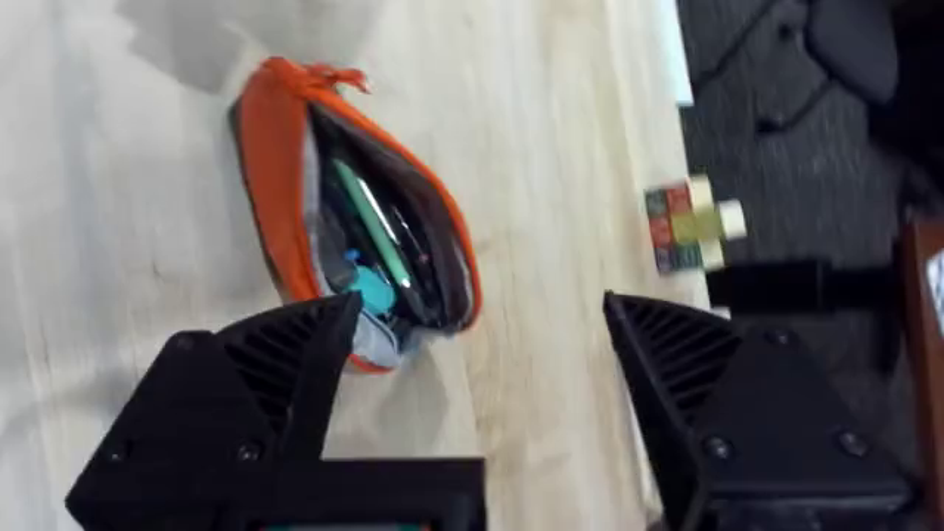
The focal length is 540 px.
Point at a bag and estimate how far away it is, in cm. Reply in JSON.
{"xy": [359, 216], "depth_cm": 38.2}
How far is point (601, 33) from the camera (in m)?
0.56
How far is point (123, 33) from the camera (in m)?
0.36
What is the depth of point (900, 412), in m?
2.49
